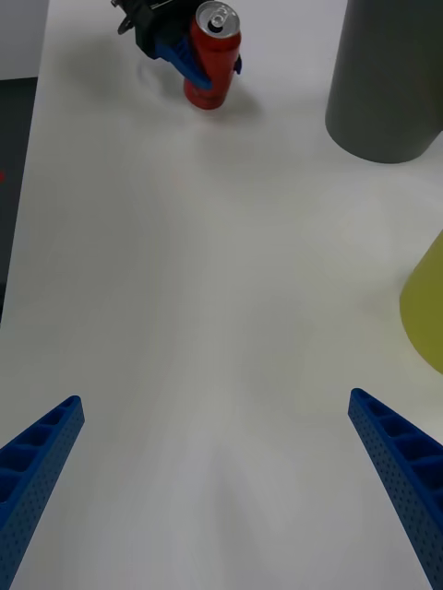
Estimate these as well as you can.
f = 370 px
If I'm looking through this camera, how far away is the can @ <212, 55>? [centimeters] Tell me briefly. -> 42.6 cm from the camera.
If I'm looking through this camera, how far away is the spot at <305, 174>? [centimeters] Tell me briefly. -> 47.7 cm from the camera.
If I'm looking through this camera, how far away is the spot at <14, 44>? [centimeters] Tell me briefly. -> 156.9 cm from the camera.
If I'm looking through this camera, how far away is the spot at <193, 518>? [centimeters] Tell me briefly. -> 28.7 cm from the camera.
